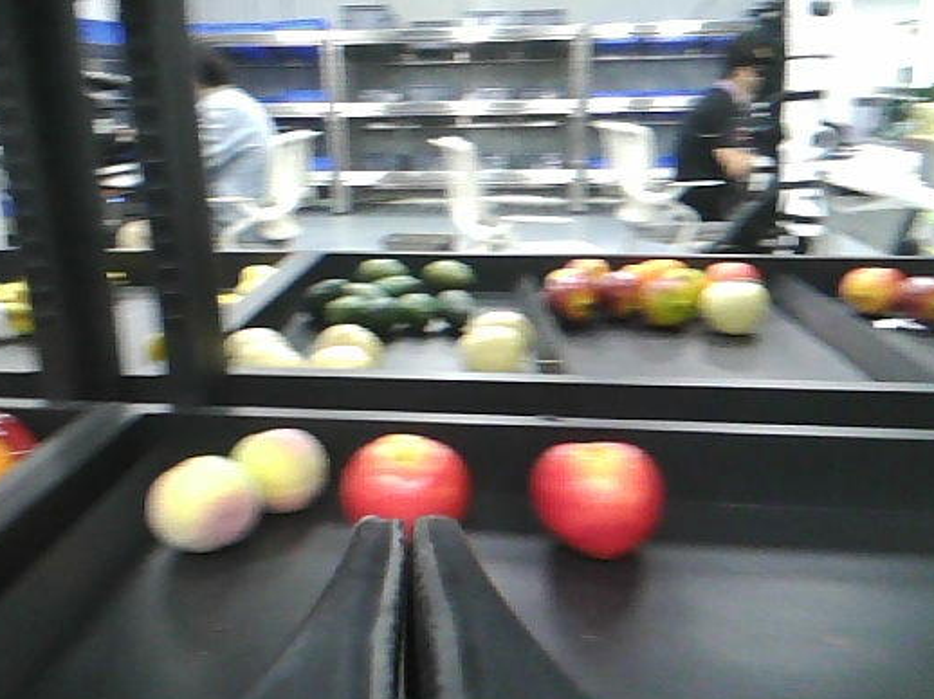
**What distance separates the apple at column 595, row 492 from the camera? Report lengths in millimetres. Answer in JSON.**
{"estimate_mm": 682}

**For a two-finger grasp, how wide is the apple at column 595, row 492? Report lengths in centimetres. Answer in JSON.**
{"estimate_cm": 10.3}

